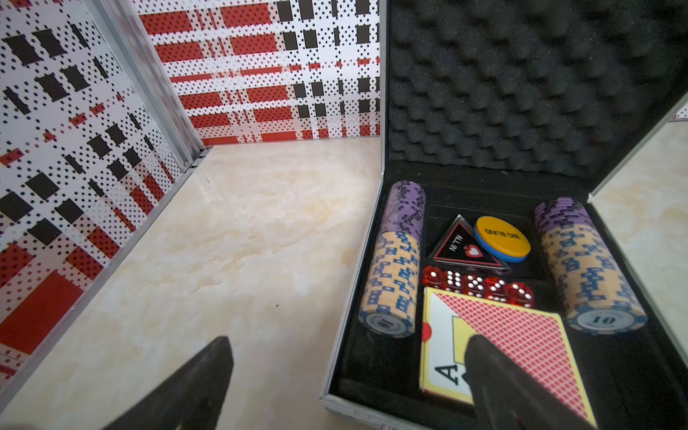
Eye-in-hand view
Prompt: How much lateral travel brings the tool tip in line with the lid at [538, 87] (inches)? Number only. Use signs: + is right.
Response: 6.1

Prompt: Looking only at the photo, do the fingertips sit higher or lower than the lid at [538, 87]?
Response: lower

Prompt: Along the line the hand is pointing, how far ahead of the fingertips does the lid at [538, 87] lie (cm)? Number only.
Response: 15.1

